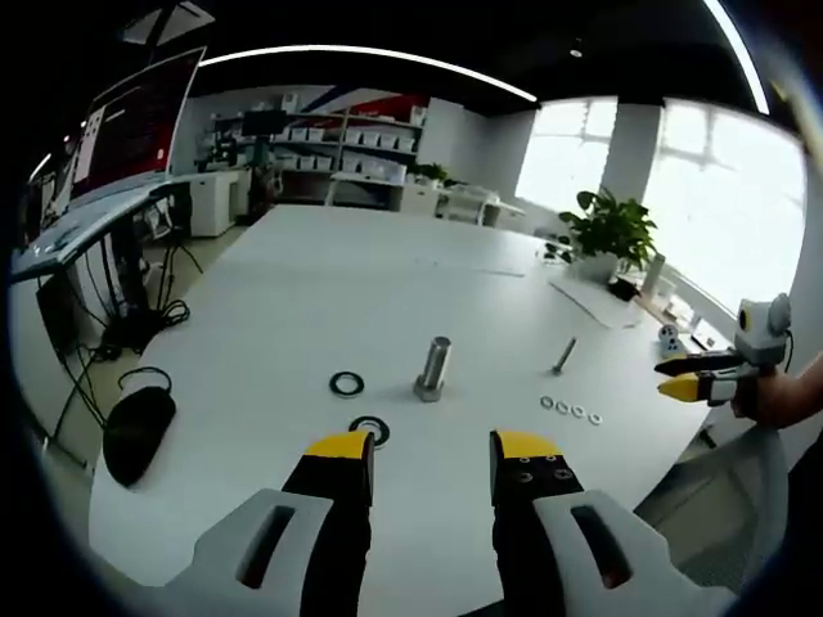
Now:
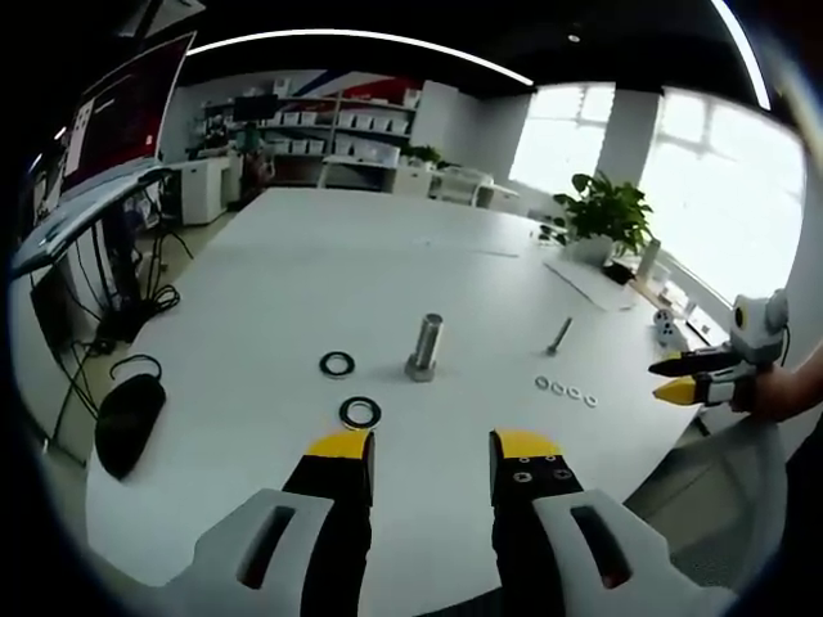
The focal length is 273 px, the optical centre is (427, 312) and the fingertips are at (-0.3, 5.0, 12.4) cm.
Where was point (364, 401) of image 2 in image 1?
[373, 420]
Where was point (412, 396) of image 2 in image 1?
[420, 416]
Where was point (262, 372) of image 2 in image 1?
[272, 389]
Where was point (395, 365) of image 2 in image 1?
[404, 386]
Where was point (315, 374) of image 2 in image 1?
[324, 393]
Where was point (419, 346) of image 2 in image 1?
[428, 367]
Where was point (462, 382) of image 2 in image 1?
[468, 401]
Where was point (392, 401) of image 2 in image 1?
[401, 421]
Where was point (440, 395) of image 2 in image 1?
[447, 414]
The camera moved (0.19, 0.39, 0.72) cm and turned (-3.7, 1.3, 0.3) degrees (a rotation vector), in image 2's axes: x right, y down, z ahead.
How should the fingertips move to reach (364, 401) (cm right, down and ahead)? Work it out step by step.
Match in image 1: (373, 420)
Lens distortion: small
With the camera's turn undone = (373, 420) rotated by (3.7, -1.3, -0.3) degrees = (368, 401)
Shift in x = 368 − 364 = 4 px, too small to triangulate
Estimated depth ≈ 23.1 cm
Right of the camera ≈ -5.6 cm
Down from the camera ≈ 8.0 cm
From the fingertips = (right, down, depth) − fingertips = (-5.6, 8.0, 23.1) − (-0.3, 5.0, 12.4) = (-5.3, 3.0, 10.7) cm
Between the fingers? no
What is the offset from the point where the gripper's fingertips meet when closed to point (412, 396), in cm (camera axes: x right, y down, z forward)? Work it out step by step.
Match in image 1: (420, 416)
Lens distortion: small
With the camera's turn undone = (420, 416) rotated by (3.7, -1.3, -0.3) degrees = (415, 396)
Shift in x = 415 − 412 = 3 px, too small to triangulate
Estimated depth ≈ 24.9 cm
Right of the camera ≈ -1.4 cm
Down from the camera ≈ 8.0 cm
From the fingertips = (right, down, depth) − fingertips = (-1.4, 8.0, 24.9) − (-0.3, 5.0, 12.4) = (-1.1, 3.0, 12.5) cm
Between the fingers? no
